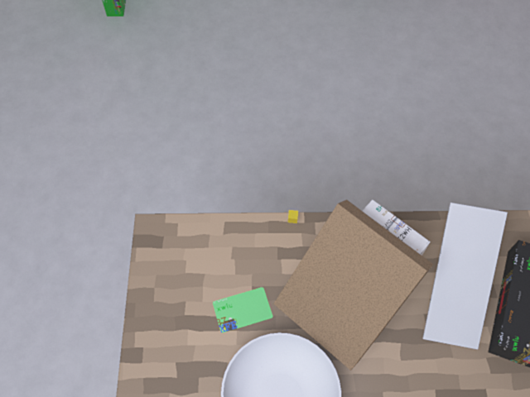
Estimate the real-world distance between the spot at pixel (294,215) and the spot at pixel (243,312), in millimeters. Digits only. 187
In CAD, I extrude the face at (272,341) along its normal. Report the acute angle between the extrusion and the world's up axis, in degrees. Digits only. 62
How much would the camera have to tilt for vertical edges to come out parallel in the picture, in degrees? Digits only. 61
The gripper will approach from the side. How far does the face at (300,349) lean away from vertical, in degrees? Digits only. 38
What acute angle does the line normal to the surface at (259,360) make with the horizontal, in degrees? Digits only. 52
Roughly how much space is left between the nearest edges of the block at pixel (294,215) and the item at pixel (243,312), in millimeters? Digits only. 127
